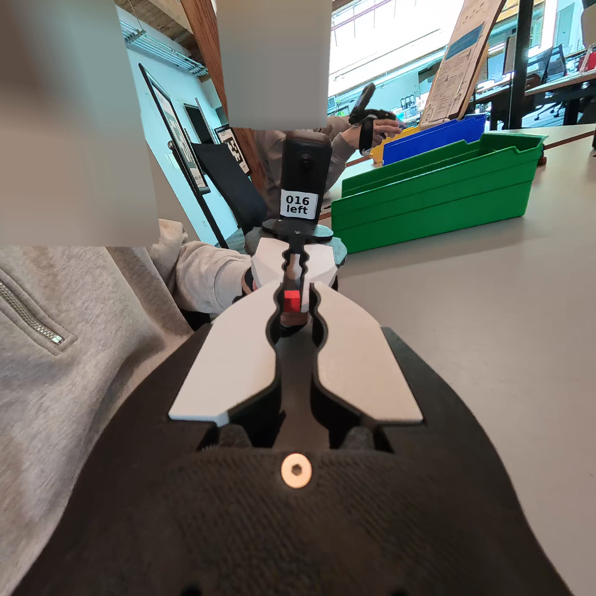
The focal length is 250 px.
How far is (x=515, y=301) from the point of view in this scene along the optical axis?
0.792 ft

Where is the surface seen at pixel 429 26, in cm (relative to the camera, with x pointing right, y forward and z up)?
(240.4, 456.1, 495.2)

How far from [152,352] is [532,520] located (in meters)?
0.35

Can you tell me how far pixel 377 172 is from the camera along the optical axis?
1.784 ft

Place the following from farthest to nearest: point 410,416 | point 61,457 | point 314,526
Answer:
point 61,457
point 410,416
point 314,526

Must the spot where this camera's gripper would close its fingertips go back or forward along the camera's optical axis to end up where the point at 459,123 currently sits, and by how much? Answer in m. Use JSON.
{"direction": "forward", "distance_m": 0.584}

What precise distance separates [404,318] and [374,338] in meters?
0.20

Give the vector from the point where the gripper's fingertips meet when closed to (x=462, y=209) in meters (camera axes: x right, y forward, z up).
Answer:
(0.252, 0.236, 0.127)

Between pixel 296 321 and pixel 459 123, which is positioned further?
pixel 459 123

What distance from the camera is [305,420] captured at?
20.9 centimetres

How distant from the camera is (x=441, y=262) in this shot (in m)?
0.34

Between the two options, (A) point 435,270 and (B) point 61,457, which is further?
(A) point 435,270

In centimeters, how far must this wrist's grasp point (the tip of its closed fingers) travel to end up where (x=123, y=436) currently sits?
10.4

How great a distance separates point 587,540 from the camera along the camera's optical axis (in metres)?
0.11

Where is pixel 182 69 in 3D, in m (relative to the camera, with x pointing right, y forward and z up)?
(-2.210, 4.766, 4.345)

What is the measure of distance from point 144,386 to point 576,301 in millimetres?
324

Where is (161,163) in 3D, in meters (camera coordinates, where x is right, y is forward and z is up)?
(-2.031, 3.731, 2.003)

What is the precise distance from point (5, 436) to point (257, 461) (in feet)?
0.73

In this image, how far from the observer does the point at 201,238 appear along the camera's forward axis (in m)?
4.23

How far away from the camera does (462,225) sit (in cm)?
39.6

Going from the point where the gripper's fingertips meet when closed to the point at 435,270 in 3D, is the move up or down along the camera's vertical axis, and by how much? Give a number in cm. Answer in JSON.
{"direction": "up", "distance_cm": 2.9}

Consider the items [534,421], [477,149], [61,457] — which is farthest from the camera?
[477,149]

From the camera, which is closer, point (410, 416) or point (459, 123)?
point (410, 416)

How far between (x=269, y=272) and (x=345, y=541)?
0.482 ft

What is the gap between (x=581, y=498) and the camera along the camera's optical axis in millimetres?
123

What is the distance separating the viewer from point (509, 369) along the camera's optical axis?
7.44 inches

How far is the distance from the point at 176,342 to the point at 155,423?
0.32 meters
